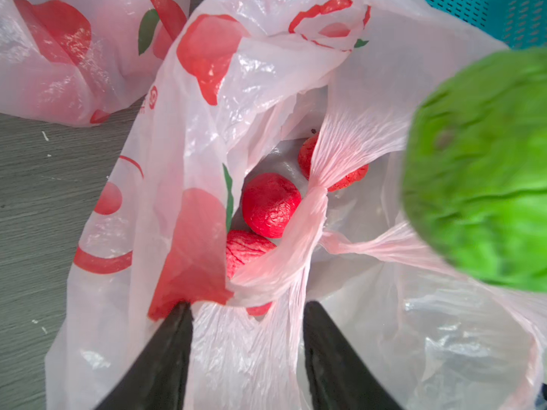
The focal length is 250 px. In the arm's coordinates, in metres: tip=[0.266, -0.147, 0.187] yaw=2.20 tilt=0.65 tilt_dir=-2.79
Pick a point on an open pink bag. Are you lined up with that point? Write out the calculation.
Open pink bag: at (266, 73)
Spot straight below the gripper: (207, 253)
Gap right in the picture ≈ 0.012 m
Gap up in the picture ≈ 0.095 m
Picture right, in the arm's axes = (cos(yaw), sin(yaw)) = (cos(2.20), sin(2.20)) = (-0.589, 0.808)
Picture up, in the arm's axes = (-sin(yaw), cos(yaw)) = (-0.808, -0.589)
Move = gap right × picture right + gap up × picture up = 0.012 × (-0.589, 0.808) + 0.095 × (-0.808, -0.589) = (-0.084, -0.046) m
New position = tip + move = (0.266, -0.147) + (-0.084, -0.046) = (0.182, -0.193) m
Length of the move = √((-0.084)² + (-0.046)²) = 0.096 m
Lined up (within 0.02 m)? 0.096 ≥ 0.02, so no
